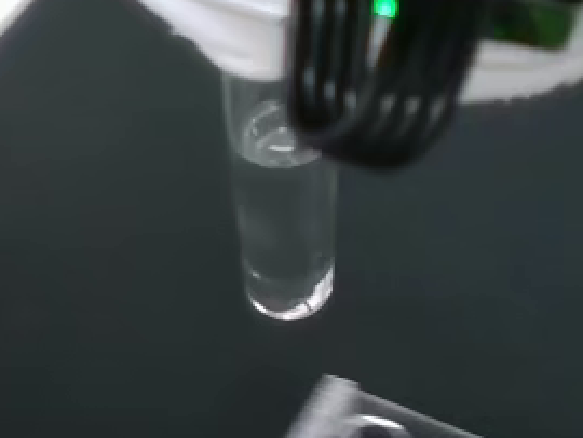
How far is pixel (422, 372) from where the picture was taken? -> 42.8 centimeters
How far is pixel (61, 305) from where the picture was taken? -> 45.7 centimeters
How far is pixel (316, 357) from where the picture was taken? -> 43.4 centimeters
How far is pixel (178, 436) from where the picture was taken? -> 41.7 centimeters
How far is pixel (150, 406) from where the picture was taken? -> 42.6 centimeters
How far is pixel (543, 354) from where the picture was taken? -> 42.9 centimeters
